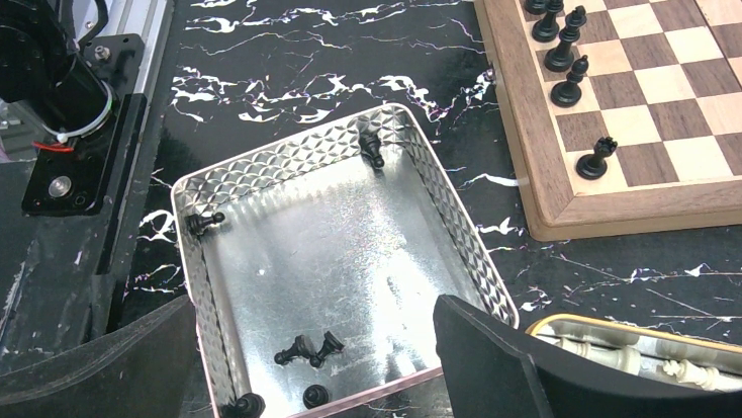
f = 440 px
Q1. Estimate the distance between the fingertips and the board located at (x=665, y=86). (Unit: mm) A rough figure will do.
A1. Around 308 millimetres.

Q2. In this wrist-cam shot, is the metal tin located at (x=338, y=250) on the left or the right side of the fingers?
A2. Right.

Q3. Forward gap along the approach axis between gripper tips and the pawn located at (x=566, y=90) in mm? A rough figure will do.
A3. Around 190 millimetres.

Q4. how much to nudge the hand left or right for the pawn located at (x=566, y=90)
(Unit: mm) A rough figure will do.
A4. 172 millimetres right.

Q5. How far does the arm still need to advance before the fingertips are even with the metal tin located at (x=338, y=250) in mm? A rough figure will do.
A5. Around 115 millimetres.

